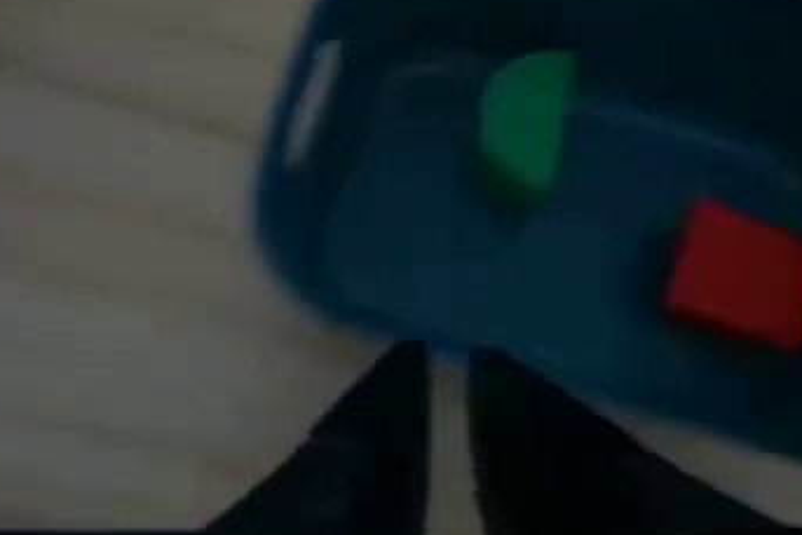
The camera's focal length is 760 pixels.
**Question:** If a crop box centered on the green half-round block near (521, 116) were slid until it was centered on the red cube near (744, 273), would it slide left or right?
**Answer:** Right.

**Question:** Reading the picture downward from its upper edge, which comes last, the green half-round block near (521, 116) or the red cube near (744, 273)?
**Answer:** The red cube.

**Question:** Sweeping your eyes across this photo in one direction, from which side, left or right, should you start so that the red cube near (744, 273) is seen before the green half-round block near (521, 116)?
**Answer:** Right.

**Question:** If the teal bin near (634, 193) were pushed sideways toward the image's middle, would it go left or right?
**Answer:** Left.

**Question:** If this photo were rotated 90 degrees counterclockwise, would the teal bin near (634, 193) end up nearer the top or bottom?
**Answer:** Top.

